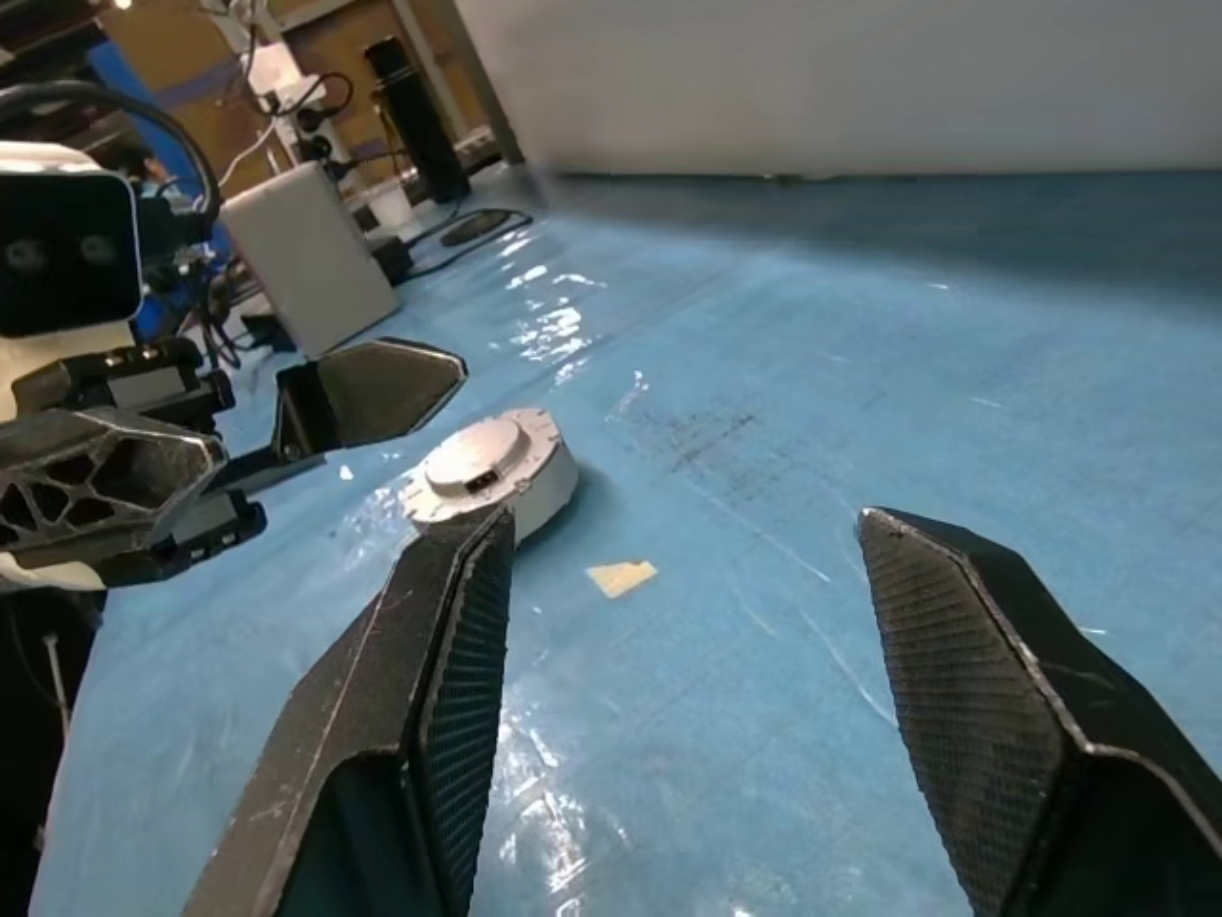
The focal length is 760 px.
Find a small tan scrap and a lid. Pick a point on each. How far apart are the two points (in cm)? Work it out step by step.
Small tan scrap: at (623, 575), depth ≈ 31.8 cm
Lid: at (491, 472), depth ≈ 33.7 cm
Offset across the image ≈ 7.2 cm
Depth offset = 33.7 - 31.8 = 1.9 cm
Distance = √(offset across the image² + depth offset²) = √(7.2² + 1.9²) = 7.4 cm
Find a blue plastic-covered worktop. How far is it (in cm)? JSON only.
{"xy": [802, 384], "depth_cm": 38.3}
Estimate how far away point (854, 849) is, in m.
0.19
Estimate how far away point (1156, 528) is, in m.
0.23
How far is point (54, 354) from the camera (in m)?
0.19
